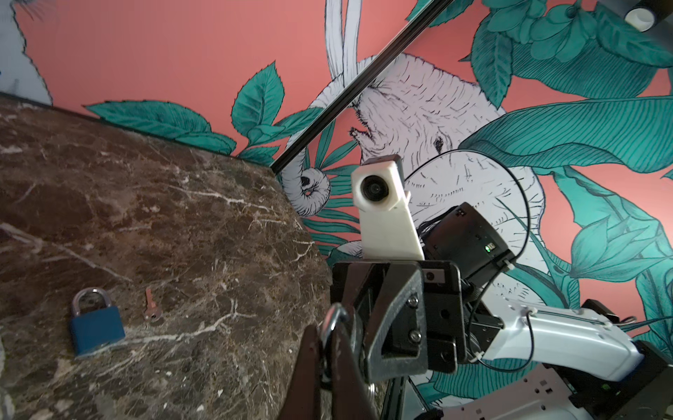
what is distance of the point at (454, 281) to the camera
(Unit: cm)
17.2 centimeters
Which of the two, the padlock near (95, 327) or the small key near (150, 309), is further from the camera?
The small key
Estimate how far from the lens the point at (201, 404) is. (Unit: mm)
286 millimeters
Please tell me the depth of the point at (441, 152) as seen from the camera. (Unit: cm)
70.6 centimeters
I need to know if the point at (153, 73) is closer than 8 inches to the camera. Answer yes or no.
No
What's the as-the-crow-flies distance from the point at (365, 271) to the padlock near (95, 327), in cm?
28.7 centimeters
